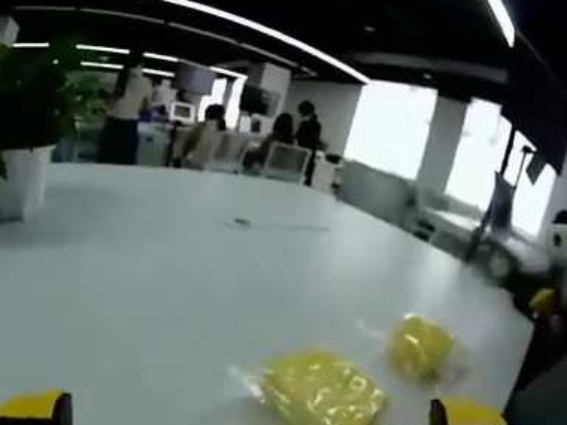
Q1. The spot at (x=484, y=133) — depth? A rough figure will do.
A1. The spot at (x=484, y=133) sits about 4.3 m away.

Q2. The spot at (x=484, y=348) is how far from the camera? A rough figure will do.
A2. I'd say 0.4 m.

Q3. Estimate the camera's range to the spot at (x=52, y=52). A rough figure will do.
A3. Depth: 0.4 m.

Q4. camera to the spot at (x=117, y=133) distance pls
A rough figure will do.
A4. The spot at (x=117, y=133) sits about 2.4 m away.

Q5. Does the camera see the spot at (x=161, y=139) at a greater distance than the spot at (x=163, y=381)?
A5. Yes.

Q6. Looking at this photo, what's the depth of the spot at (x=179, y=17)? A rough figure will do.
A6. The camera is 4.4 m from the spot at (x=179, y=17).

